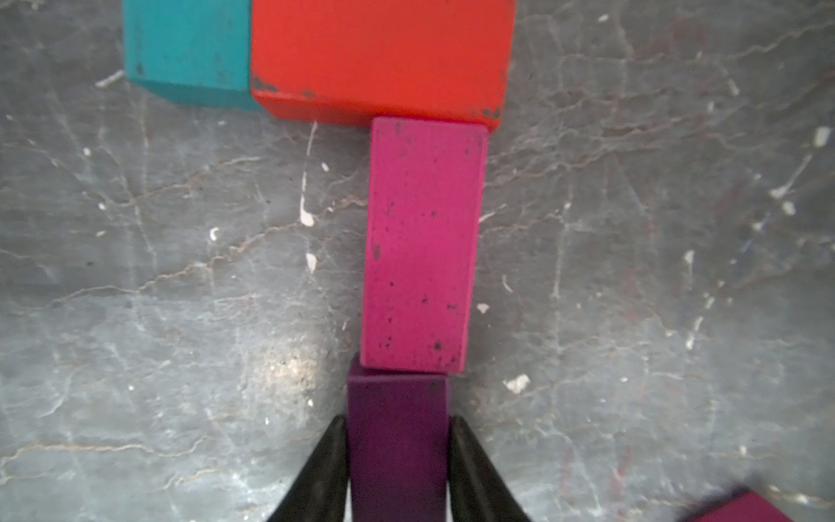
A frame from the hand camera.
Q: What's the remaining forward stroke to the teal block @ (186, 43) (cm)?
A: Roughly 1.6 centimetres
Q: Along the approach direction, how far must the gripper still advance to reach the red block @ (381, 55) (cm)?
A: Roughly 1.6 centimetres
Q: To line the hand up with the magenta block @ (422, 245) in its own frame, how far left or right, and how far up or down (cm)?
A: Right 0.4 centimetres, then up 5.8 centimetres
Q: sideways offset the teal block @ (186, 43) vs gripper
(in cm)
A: Left 4.9 centimetres
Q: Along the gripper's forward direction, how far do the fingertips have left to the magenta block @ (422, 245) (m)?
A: Roughly 0.005 metres
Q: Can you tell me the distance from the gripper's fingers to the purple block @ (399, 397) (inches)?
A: Roughly 0.9 inches
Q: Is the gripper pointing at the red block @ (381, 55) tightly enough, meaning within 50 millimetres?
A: No
